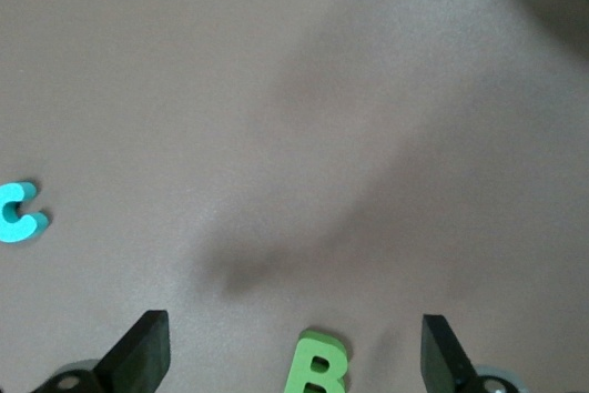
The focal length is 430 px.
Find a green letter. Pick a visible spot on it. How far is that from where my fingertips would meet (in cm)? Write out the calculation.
Where the fingertips would meet: at (295, 335), depth ≈ 16.4 cm
Green letter: at (315, 392), depth ≈ 17.9 cm
Forward = object depth − fingertip depth = 17.9 − 16.4 = 1.5 cm
Right of the fingertips ≈ 0.7 cm
Down from the fingertips ≈ 3.0 cm
Straight-line distance = √(forward² + right² + down²) = √(1.5² + 0.7² + 3.0²) = 3.4 cm
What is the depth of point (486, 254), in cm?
17.8
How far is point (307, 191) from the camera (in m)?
0.181
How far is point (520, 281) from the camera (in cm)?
17.8
